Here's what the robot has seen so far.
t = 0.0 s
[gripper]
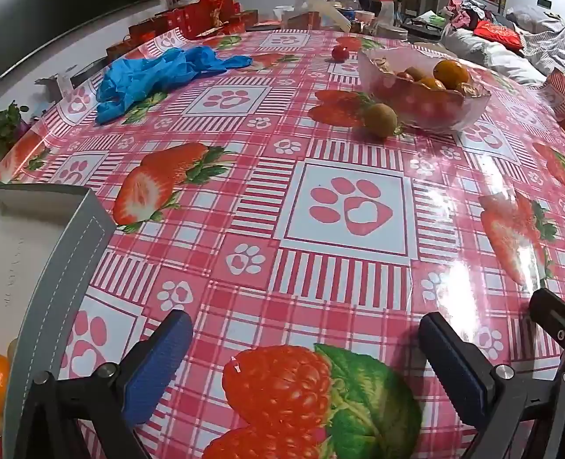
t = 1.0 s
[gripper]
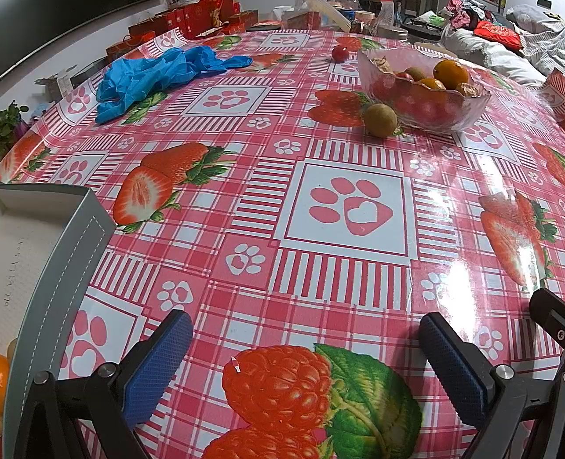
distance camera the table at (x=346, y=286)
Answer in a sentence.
From the lens, the table at (x=346, y=286) is about 12.1 cm away.

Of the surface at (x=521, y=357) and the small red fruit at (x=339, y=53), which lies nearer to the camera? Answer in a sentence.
Between the small red fruit at (x=339, y=53) and the surface at (x=521, y=357), the nearer to the camera turns out to be the surface at (x=521, y=357).

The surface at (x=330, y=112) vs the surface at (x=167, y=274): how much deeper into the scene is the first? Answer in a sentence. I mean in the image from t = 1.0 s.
The depth offset of the surface at (x=330, y=112) relative to the surface at (x=167, y=274) is 8.6 cm.

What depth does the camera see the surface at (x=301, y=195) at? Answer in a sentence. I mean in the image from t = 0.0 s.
The surface at (x=301, y=195) appears at a camera distance of 15.8 cm.

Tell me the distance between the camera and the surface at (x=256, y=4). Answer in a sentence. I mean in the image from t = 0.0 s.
Looking through the camera, the surface at (x=256, y=4) is about 306.5 cm away.

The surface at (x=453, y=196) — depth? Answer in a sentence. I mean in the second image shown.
By my estimate, the surface at (x=453, y=196) is 15.2 cm from the camera.

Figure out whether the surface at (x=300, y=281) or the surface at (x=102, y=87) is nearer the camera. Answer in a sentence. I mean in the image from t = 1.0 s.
Looking at the surface at (x=102, y=87) and the surface at (x=300, y=281), the camera sits closer to the surface at (x=300, y=281).

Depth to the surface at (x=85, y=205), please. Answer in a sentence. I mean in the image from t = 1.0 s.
Relative to the camera, the surface at (x=85, y=205) sits at a depth of 12.3 cm.

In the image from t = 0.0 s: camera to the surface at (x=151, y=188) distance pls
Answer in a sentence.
From the lens, the surface at (x=151, y=188) is about 17.3 cm away.

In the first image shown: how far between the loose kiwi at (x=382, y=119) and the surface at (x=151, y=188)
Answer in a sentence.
The real-world distance between the loose kiwi at (x=382, y=119) and the surface at (x=151, y=188) is approximately 17.2 cm.

